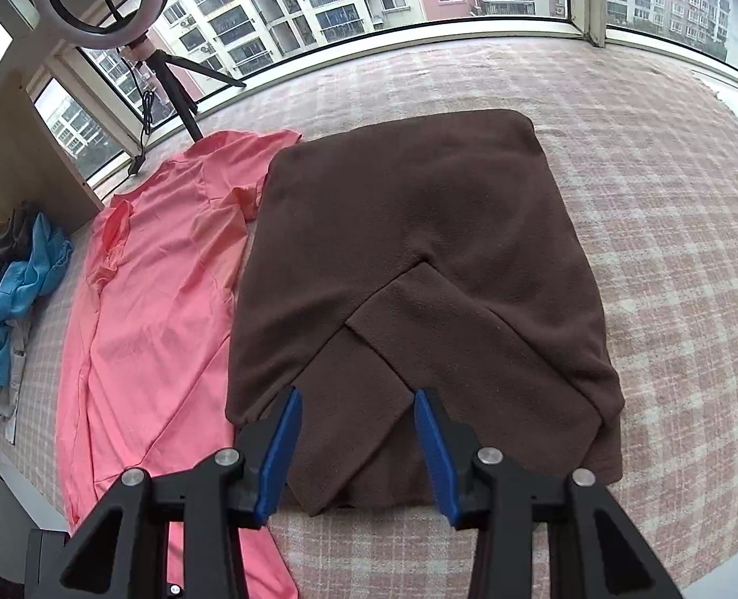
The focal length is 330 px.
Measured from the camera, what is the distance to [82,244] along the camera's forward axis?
18.13 inches

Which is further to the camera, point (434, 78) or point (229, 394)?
point (434, 78)

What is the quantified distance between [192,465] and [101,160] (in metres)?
0.731

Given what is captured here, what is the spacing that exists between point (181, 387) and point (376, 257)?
19.9 cm

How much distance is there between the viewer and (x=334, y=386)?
18.2cm

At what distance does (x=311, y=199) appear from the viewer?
0.787 ft

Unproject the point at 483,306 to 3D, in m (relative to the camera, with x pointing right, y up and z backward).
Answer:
(0.066, -0.004, -0.181)

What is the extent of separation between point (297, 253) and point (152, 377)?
194mm

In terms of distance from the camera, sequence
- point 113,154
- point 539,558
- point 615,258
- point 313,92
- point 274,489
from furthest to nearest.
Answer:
point 113,154
point 313,92
point 615,258
point 539,558
point 274,489

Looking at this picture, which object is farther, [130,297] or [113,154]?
[113,154]

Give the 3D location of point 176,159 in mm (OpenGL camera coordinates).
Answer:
(-295, 221, -413)

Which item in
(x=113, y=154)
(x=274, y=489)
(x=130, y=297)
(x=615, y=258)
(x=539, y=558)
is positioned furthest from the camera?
(x=113, y=154)

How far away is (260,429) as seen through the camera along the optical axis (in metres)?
0.087

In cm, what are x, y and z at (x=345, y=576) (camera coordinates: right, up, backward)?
(-1.3, -17.9, -15.7)

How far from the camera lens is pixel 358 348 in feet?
0.624

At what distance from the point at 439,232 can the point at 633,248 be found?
0.164 metres

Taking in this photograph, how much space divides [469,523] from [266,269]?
0.674 ft

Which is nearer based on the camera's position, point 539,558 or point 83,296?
point 539,558

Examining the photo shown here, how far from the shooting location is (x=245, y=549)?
17.2cm

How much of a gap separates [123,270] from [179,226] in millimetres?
114

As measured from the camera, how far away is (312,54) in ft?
1.429

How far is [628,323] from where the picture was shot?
17.5 cm

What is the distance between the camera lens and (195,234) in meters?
0.313
